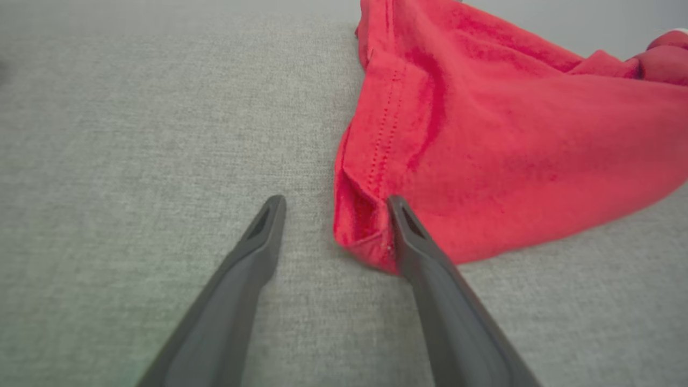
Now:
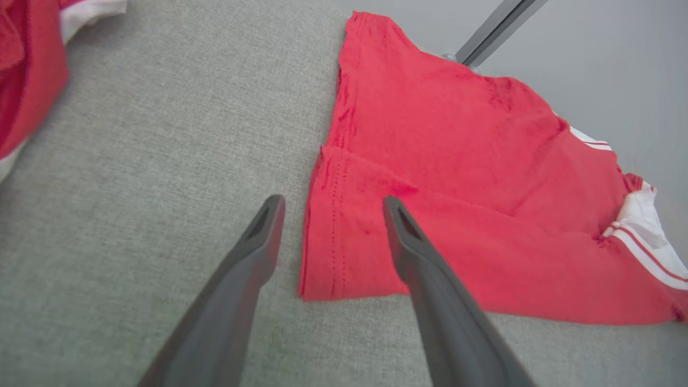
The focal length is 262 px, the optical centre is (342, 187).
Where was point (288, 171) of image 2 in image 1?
[183, 180]
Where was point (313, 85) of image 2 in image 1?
[219, 77]
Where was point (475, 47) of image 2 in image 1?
hidden
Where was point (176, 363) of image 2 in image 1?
on the gripper
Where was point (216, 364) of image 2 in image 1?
on the gripper
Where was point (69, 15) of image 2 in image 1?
out of view
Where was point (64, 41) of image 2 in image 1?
out of view
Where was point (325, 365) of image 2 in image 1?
out of view
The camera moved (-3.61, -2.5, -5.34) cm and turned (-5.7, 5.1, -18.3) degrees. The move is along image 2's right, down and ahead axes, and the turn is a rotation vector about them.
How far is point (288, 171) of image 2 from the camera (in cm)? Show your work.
Match in image 1: (183, 180)
Lens distortion: small
Corrected for the turn = (183, 180) rotated by (5.7, -5.1, 18.3) degrees = (162, 95)
Shift in x = 162 - 288 = -126 px
Pixels from centre = 162 - 342 = -180 px
Depth = (focal length * move right - pixels from centre * move ahead) / shift = (262 * (-3.61) - (-180) * (-5.34)) / (-126) = (-945.82 - 961.2) / (-126) = -1907.02 / (-126) = 15.1 cm
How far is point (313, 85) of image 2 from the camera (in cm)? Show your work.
Match in image 1: (219, 77)
Lens distortion: small
Corrected for the turn = (219, 77) rotated by (5.7, -5.1, 18.3) degrees = (232, -1)
Shift in y = -1 - 85 = -86 px
Pixels from centre = -1 - 187 = -188 px
Depth = (focal length * move down - pixels from centre * move ahead) / shift = (262 * (-2.5) - (-188) * (-5.34)) / (-86) = (-655 - 1003.92) / (-86) = -1658.92 / (-86) = 19.3 cm
